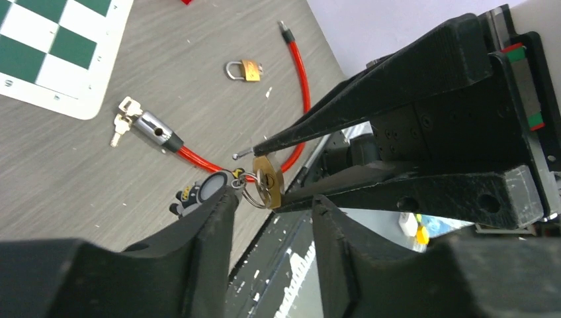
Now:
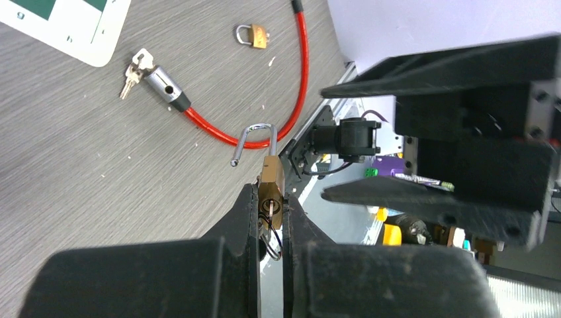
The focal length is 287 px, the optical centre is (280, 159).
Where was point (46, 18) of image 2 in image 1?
[33, 82]
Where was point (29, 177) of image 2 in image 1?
[19, 235]
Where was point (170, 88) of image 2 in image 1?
[160, 130]
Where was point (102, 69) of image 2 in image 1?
[91, 121]
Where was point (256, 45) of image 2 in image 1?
[249, 79]
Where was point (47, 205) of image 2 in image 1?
hidden
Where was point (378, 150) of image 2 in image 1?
hidden
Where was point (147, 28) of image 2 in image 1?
[134, 77]
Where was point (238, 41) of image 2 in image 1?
[230, 77]
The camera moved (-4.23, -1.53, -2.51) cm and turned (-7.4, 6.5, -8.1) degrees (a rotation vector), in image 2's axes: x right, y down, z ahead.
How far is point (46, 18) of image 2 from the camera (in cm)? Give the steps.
In image 1: (33, 82)
Lens distortion: small
With the camera's turn undone = (33, 82) rotated by (7.4, -6.5, 8.1) degrees = (-28, -15)
Parallax in x = -28 - 46 = -74 px
Pixels from centre = -28 - 280 = -308 px
Depth = (focal length · move right - pixels from centre · move ahead) / parallax = (287 · (-4.23) - (-308) · (-2.51)) / (-74) = (-1214.01 - 773.08) / (-74) = -1987.09 / (-74) = 26.9 cm
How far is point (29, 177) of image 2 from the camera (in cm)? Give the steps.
In image 1: (19, 235)
Lens distortion: small
With the camera's turn undone = (19, 235) rotated by (7.4, -6.5, 8.1) degrees = (-48, 160)
Parallax in x = -48 - 29 = -77 px
Pixels from centre = -48 - 280 = -328 px
Depth = (focal length · move right - pixels from centre · move ahead) / parallax = (287 · (-4.23) - (-328) · (-2.51)) / (-77) = (-1214.01 - 823.28) / (-77) = -2037.29 / (-77) = 26.5 cm
